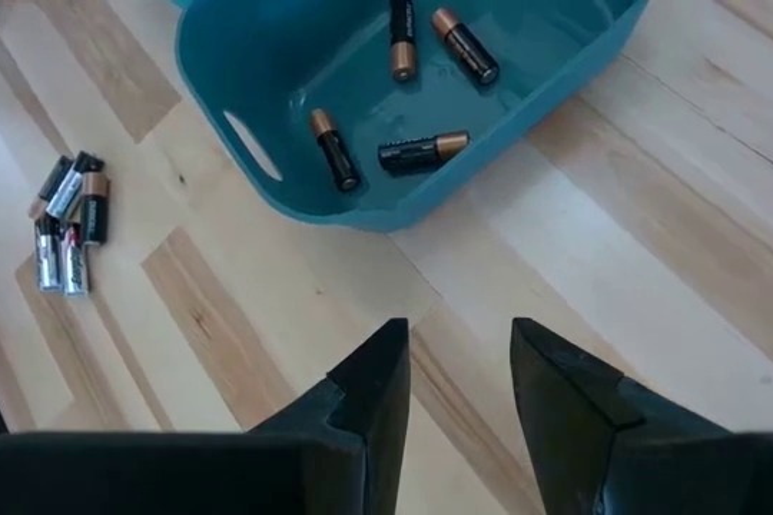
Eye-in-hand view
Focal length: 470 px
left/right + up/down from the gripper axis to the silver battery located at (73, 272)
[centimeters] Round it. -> 23 cm to the left and 6 cm down
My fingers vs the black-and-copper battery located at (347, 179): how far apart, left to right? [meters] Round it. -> 0.05 m to the left
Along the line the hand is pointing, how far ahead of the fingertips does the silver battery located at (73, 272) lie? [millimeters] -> 185 mm
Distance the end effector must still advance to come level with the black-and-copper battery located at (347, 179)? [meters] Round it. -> 0.16 m
